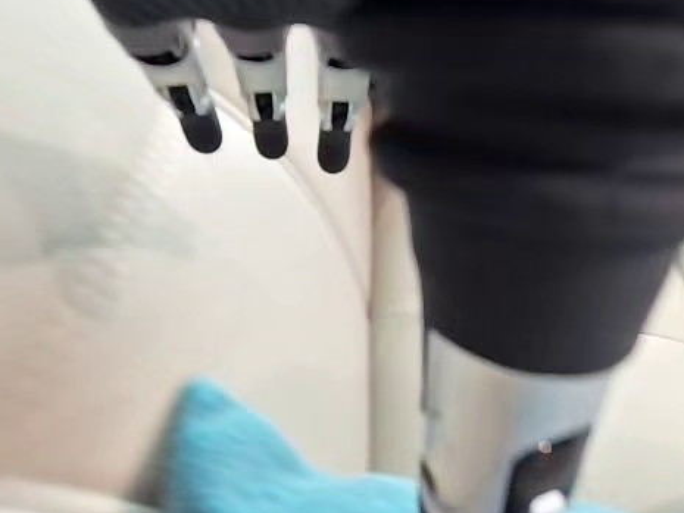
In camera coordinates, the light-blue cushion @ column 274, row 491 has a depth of 16.1 centimeters.
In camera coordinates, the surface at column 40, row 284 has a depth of 9.8 centimeters.
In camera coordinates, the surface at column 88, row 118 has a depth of 11.6 centimeters.
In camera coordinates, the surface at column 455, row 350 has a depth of 6.4 centimeters.
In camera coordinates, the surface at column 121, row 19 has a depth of 7.8 centimeters.
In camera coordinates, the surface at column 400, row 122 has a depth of 5.5 centimeters.
